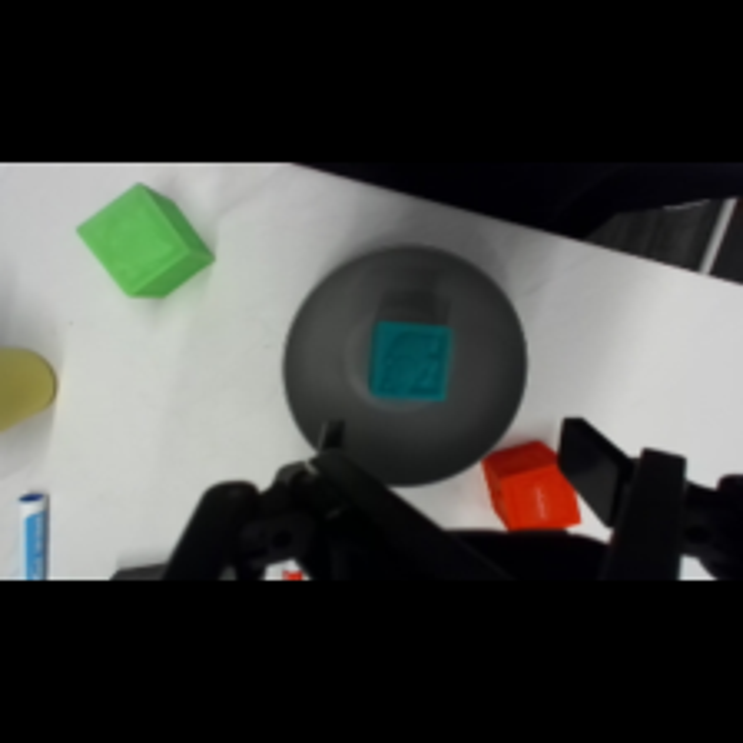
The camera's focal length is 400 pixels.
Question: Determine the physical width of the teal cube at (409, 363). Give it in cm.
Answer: 5.7 cm

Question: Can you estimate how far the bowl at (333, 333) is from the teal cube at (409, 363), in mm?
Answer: 77 mm

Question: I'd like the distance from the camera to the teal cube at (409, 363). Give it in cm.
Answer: 28.9 cm

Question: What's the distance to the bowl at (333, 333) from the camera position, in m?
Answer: 0.332 m

